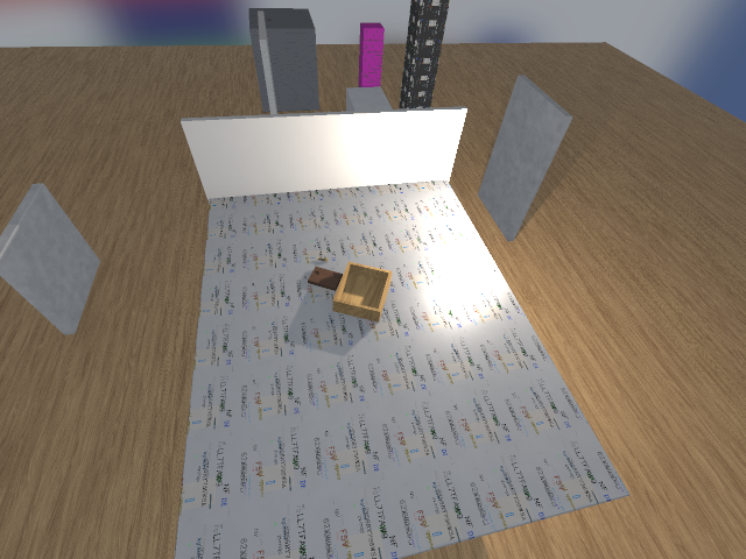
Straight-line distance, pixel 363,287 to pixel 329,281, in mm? 104 mm
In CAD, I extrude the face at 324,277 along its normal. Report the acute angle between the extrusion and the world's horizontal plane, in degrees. 88 deg
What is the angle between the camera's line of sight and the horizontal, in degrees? 49 deg
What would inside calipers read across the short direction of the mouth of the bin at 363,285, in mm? 120 mm
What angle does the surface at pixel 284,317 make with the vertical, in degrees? 90 deg
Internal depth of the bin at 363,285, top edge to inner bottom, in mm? 43 mm
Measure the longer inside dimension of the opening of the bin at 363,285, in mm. 139 mm
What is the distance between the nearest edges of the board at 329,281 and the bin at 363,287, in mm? 12 mm
